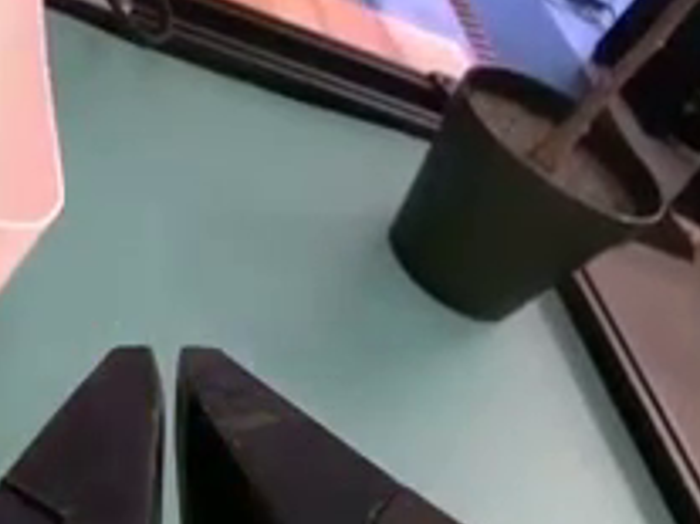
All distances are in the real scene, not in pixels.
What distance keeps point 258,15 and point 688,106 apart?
2869 mm

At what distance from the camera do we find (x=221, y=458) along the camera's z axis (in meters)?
0.084

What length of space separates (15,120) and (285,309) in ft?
0.554

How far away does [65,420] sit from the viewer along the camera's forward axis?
86 millimetres

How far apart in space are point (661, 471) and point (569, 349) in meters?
0.082

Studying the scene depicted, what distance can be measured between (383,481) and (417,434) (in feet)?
1.483

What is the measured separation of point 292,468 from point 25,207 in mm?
331

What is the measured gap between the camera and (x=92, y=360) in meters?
0.441

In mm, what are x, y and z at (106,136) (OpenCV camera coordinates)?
(-125, -64, 555)

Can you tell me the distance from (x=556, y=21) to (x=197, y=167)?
312.6cm

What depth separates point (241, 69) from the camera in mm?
668

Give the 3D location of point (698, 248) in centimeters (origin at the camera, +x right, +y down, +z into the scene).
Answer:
(81.9, -3.6, 295.8)

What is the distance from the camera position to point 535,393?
1.978 feet

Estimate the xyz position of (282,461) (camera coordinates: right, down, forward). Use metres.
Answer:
(-0.005, 0.014, 0.081)

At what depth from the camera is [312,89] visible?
0.693 meters

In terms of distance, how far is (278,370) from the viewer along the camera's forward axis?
0.501m

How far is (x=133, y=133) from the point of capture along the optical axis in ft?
1.873

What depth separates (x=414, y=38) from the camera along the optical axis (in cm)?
84.8
